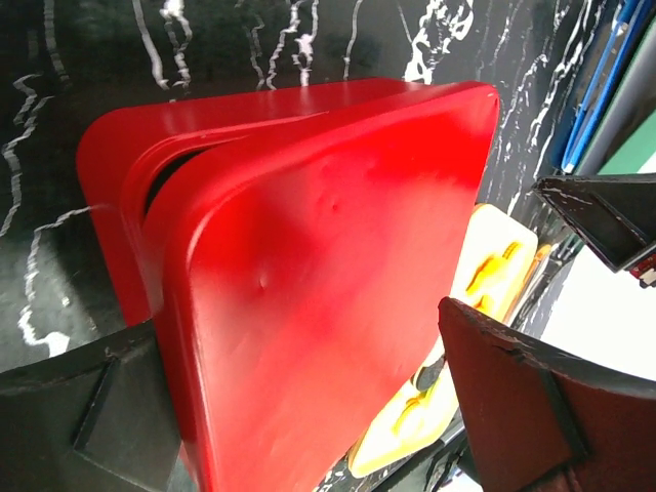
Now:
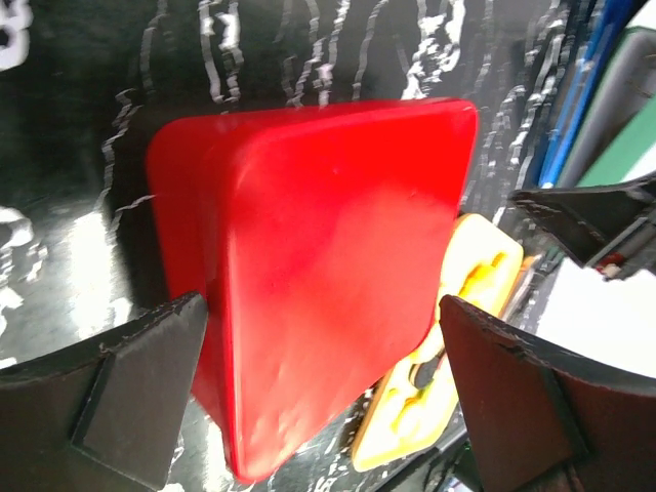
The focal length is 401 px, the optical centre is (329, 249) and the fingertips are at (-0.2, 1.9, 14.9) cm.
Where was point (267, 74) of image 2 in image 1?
[228, 49]
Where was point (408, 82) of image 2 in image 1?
[413, 53]
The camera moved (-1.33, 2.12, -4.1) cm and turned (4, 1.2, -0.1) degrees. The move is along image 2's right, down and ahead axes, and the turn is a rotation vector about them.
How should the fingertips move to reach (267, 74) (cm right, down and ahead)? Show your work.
Match in image 1: (228, 49)
Lens distortion: small
Corrected for the turn = (228, 49) rotated by (-4, -1.2, 0.1) degrees = (223, 82)
Shift in x = 223 - 267 = -44 px
Pixels from centre = 223 - 329 = -106 px
Depth = (focal length * move right - pixels from centre * move ahead) / shift = (401 * (-1.33) - (-106) * (-4.1)) / (-44) = (-533.33 - 434.6) / (-44) = -967.93 / (-44) = 22.0 cm
Right of the camera = (x - centre x) * depth / focal length = (267 - 329) * 22.0 / 401 = -3.4 cm
Down from the camera = (y - centre y) * depth / focal length = (74 - 249) * 22.0 / 401 = -9.6 cm
Offset = (right, down, depth) - fingertips = (-3.4, -9.6, 22.0) - (-0.2, 1.9, 14.9) = (-3.2, -11.5, 7.1) cm
Between the fingers? no
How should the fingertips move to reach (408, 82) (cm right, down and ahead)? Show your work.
Match in image 1: (413, 53)
Lens distortion: small
Corrected for the turn = (413, 53) rotated by (-4, -1.2, 0.1) degrees = (402, 87)
Shift in x = 402 - 408 = -6 px, too small to triangulate
Depth by eye ≈ 29.4 cm
Right of the camera ≈ 5.8 cm
Down from the camera ≈ -12.4 cm
Offset = (right, down, depth) - fingertips = (5.8, -12.4, 29.4) - (-0.2, 1.9, 14.9) = (6.0, -14.3, 14.5) cm
Between the fingers? no
